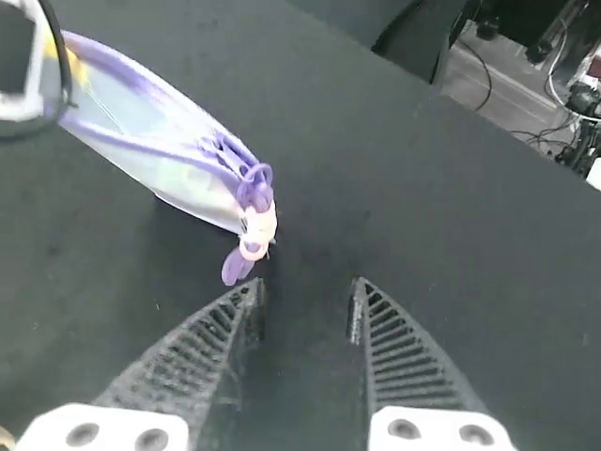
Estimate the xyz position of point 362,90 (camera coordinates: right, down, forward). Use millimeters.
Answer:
(57, -141, 443)

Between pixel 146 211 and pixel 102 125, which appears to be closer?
pixel 102 125

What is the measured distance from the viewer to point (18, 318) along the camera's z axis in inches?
12.85

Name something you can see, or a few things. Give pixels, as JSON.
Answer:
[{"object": "pouch", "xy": [161, 141]}]

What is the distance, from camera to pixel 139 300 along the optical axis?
342 mm

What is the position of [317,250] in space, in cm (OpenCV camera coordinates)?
(0.8, 2.2, 37.5)

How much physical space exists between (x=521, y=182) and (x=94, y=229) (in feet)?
1.316

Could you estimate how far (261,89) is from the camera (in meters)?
0.429

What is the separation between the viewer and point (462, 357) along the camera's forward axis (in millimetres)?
354

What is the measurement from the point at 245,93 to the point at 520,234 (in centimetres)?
30.0

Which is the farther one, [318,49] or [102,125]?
[318,49]

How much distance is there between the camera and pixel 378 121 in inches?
16.98

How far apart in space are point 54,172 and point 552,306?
45.6cm

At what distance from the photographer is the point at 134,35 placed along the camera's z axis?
1.439 ft

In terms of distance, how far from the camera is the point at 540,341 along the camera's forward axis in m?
0.367

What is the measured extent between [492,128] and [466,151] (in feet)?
0.143

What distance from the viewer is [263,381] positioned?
1.080 feet

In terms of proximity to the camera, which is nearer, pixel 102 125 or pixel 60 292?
pixel 102 125
